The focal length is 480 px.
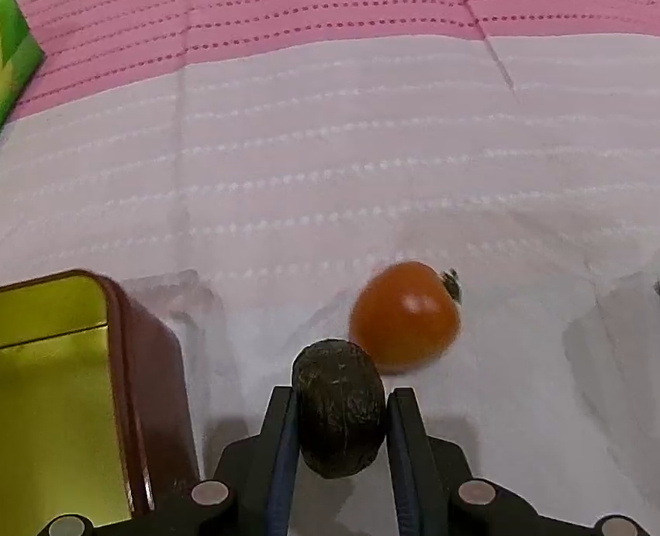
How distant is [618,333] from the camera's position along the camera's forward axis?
5.94 inches

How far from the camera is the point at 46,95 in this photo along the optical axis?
8.89 inches

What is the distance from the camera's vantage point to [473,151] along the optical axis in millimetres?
186

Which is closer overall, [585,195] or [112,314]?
[112,314]

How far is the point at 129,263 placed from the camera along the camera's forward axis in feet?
0.575

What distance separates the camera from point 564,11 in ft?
0.731

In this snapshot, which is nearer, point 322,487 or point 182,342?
point 322,487

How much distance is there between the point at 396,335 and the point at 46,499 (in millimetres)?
140

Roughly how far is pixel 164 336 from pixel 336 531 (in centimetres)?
8.3

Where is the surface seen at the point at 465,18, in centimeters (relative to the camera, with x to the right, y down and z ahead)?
(7.2, -13.5, 22.5)

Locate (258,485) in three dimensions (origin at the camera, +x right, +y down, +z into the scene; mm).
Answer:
(-13, 39, 79)

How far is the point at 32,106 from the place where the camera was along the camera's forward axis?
0.224 metres

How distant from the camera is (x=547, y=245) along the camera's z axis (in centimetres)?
16.7

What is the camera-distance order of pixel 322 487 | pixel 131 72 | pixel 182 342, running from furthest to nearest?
pixel 131 72, pixel 182 342, pixel 322 487

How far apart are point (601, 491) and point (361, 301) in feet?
0.345

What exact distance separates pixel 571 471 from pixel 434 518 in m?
0.092

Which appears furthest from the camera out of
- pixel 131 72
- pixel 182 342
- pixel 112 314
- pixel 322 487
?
pixel 131 72

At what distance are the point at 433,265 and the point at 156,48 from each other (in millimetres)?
189

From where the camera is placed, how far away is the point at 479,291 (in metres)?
0.162

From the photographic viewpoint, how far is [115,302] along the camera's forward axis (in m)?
0.117

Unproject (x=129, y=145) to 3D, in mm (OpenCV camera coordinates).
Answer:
(-93, -57, 201)

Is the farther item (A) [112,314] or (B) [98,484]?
(B) [98,484]

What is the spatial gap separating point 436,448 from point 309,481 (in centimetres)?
6.6
